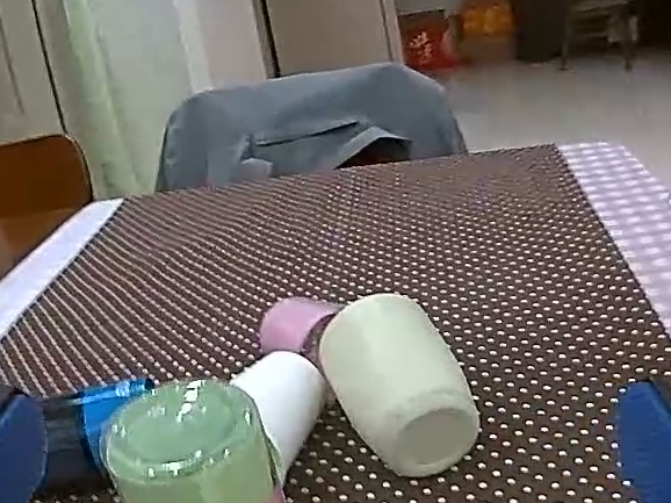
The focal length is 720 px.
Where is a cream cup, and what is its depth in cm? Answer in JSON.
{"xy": [401, 399], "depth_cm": 37.7}
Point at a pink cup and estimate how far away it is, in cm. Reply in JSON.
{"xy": [290, 325], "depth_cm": 48.6}
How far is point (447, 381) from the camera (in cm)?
38.1
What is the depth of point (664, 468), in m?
0.090
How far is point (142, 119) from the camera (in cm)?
262.9
